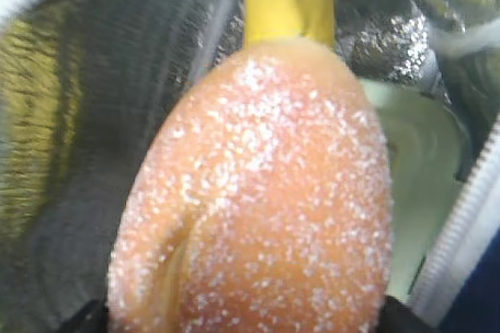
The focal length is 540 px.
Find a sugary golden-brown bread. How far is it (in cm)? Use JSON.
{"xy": [254, 264], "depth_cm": 9.5}
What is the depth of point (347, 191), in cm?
9.8
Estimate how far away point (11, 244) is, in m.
0.22
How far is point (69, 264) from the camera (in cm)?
27.2
